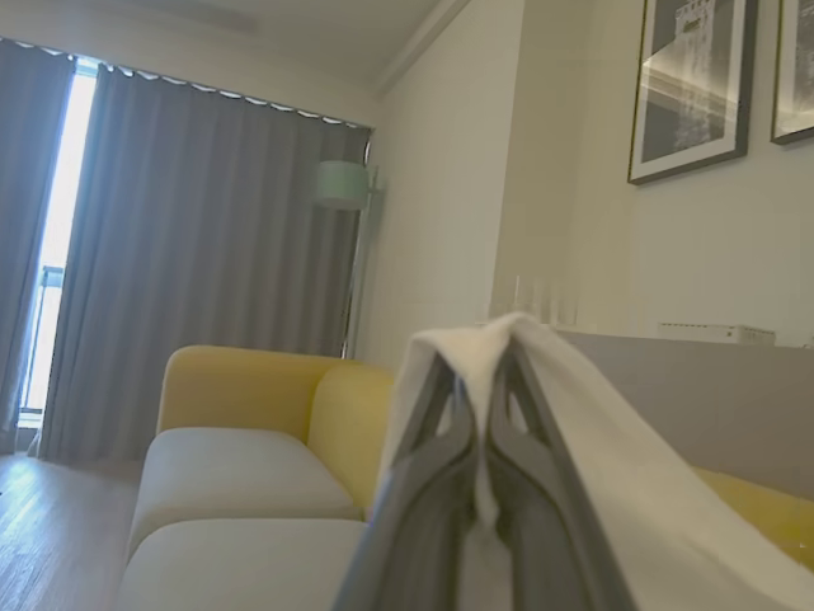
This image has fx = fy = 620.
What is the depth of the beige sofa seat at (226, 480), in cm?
188.0
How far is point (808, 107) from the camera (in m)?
1.312
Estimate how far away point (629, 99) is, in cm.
194.5
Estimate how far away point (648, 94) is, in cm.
182.4
